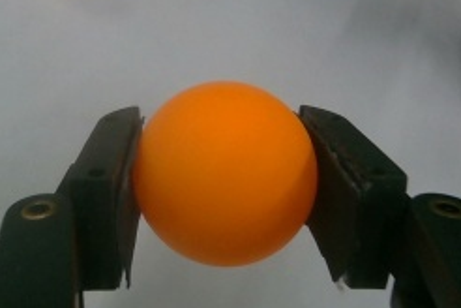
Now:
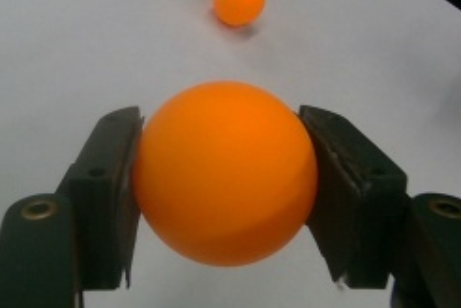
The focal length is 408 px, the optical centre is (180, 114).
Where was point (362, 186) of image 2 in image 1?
on the gripper
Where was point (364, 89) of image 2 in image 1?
[256, 13]
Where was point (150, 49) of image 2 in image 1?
out of view
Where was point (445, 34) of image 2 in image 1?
out of view
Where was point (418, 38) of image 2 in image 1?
out of view
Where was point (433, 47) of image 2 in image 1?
out of view
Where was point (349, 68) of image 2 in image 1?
out of view
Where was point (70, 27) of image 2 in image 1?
out of view
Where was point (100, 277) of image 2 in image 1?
on the gripper
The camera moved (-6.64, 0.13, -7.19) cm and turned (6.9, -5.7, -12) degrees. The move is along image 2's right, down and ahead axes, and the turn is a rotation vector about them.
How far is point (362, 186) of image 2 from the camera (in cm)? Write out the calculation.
Match in image 1: it moves with the camera, so can't triangulate
Depth ≈ 6.7 cm
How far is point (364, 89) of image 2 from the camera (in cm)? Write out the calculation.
Match in image 1: (256, 13)
Lens distortion: small
With the camera's turn undone = (256, 13) rotated by (-6.9, 5.7, 12) degrees = (311, 84)
Shift in x = 311 - 364 = -53 px
Pixels from centre = 311 - 180 = 131 px
Depth = (focal length × move right - pixels from centre × move ahead) / shift = (408 × (-6.64) - 131 × (-7.19)) / (-53) = (-2709.12 - (-941.89)) / (-53) = -1767.23 / (-53) = 33.3 cm
